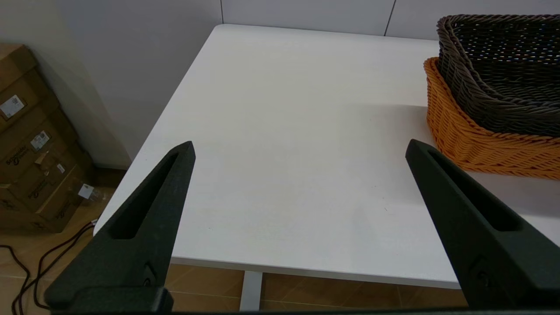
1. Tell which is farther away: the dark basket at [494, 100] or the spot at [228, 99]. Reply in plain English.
The spot at [228, 99] is the farther one.
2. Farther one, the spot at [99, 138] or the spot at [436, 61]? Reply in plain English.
The spot at [99, 138] lies farther out.
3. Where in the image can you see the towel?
No towel in view, so I can't say.
